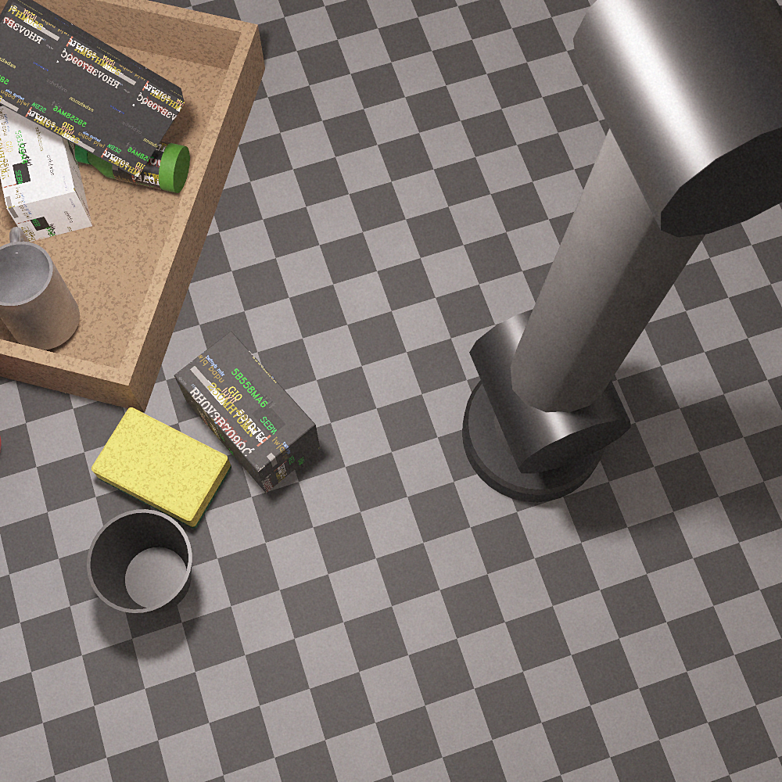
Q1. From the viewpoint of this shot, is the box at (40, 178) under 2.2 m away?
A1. yes

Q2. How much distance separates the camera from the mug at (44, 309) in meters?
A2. 1.073

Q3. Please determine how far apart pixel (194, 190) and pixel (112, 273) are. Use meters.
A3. 0.126

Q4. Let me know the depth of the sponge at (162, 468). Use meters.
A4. 1.074

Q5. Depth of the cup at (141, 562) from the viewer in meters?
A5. 1.073

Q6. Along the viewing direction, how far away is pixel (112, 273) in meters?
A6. 1.173

